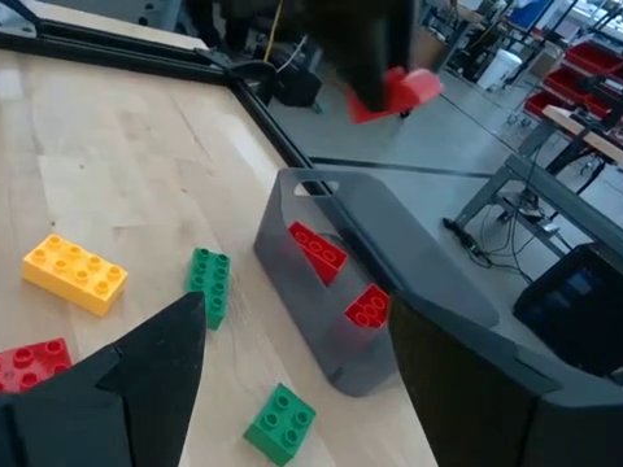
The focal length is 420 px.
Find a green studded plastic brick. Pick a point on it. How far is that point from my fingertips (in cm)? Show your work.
Where the fingertips would meet: pixel (296, 308), depth ≈ 10.9 cm
Green studded plastic brick: pixel (277, 430), depth ≈ 26.2 cm
Forward = object depth - fingertip depth = 26.2 - 10.9 = 15.3 cm
Right of the fingertips ≈ 0.3 cm
Down from the fingertips ≈ 10.3 cm
Straight-line distance = √(forward² + right² + down²) = √(15.3² + 0.3² + 10.3²) = 18.4 cm
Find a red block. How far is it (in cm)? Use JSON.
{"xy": [7, 371], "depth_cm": 22.6}
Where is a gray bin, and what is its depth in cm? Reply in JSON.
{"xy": [361, 213], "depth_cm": 44.6}
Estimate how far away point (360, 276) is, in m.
0.439
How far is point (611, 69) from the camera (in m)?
2.989
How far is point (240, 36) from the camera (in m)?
2.957
